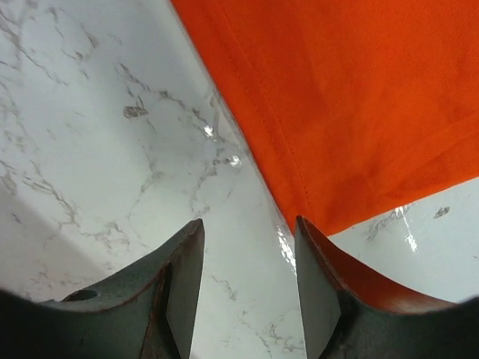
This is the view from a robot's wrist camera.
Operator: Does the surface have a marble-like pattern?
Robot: Yes, it is pale with darker marble-like veins.
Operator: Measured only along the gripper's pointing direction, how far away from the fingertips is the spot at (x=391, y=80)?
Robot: 6.1cm
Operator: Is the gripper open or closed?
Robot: The gripper is open, with a gap between its two fingers.
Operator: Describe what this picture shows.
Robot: Two dark gripper fingers reach toward the corner of a bright orange-red cloth lying on a white, marble-patterned surface.
